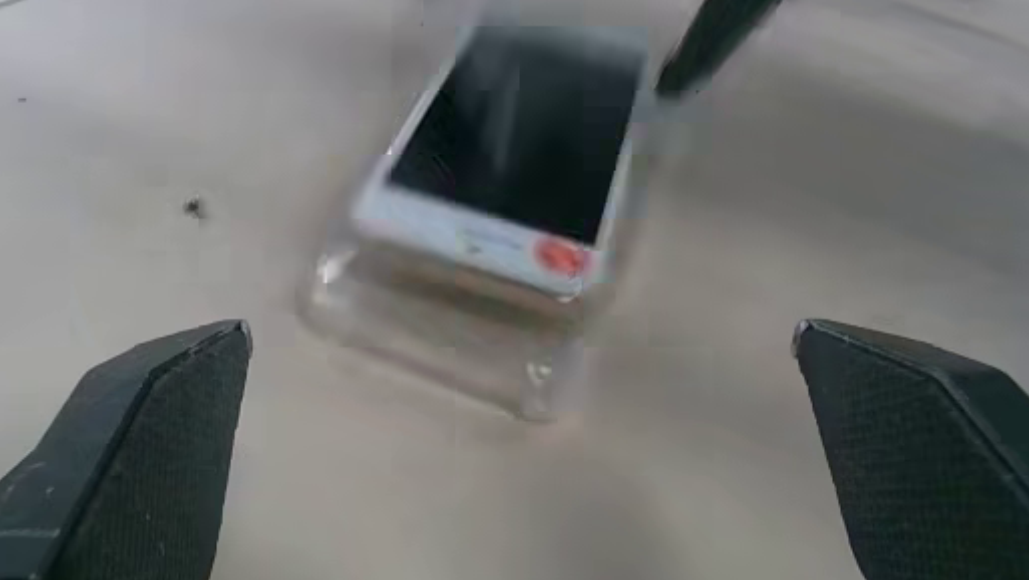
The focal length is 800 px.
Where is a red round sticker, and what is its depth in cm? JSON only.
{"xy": [560, 255], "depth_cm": 17.4}
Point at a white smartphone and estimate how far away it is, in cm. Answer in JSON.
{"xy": [532, 213], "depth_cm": 18.2}
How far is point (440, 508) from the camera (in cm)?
13.7
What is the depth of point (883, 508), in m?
0.081
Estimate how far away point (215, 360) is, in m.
0.089
